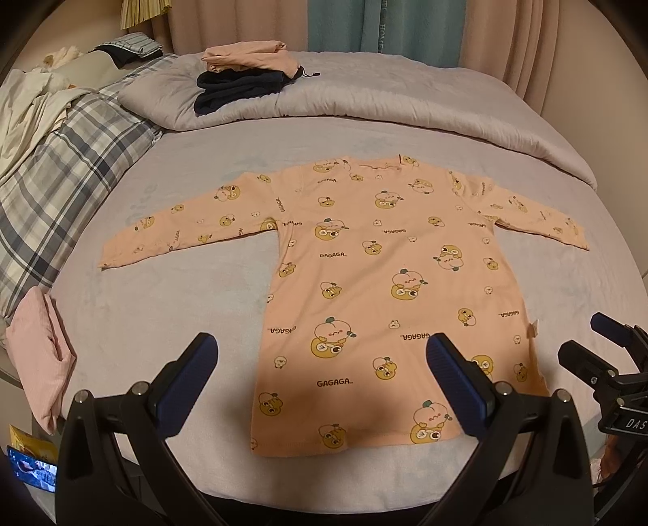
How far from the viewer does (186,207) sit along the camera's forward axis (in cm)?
37.3

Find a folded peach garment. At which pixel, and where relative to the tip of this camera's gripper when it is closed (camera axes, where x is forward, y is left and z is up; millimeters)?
[251, 57], offset (315, 181, 560)

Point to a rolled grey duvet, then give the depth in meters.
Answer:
(365, 101), 0.512 meters

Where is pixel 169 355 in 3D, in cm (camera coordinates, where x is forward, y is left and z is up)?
(23.6, 17.9, -10.4)

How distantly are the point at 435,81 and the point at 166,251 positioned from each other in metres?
1.018

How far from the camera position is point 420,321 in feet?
0.834

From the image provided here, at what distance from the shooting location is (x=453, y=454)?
0.554 feet

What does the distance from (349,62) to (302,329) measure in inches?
41.24

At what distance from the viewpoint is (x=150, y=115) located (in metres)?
0.493

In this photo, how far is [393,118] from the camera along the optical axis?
0.528 meters

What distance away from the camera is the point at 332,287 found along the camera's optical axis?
0.927ft

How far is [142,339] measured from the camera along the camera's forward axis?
0.799 ft

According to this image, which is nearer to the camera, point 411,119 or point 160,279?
point 160,279

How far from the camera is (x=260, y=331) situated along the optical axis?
25.7 cm

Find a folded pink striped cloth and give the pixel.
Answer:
(41, 356)

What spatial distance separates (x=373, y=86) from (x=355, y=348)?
66.5 centimetres

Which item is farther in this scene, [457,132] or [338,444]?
[457,132]

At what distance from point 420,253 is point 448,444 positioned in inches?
9.17

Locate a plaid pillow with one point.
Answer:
(61, 190)

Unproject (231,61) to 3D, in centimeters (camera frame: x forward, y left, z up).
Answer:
(43.2, 23.1, 50.8)

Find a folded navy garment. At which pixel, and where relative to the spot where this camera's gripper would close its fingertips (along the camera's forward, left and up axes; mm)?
(239, 91), offset (377, 219, 488)

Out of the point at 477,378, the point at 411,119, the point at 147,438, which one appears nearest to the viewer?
the point at 147,438
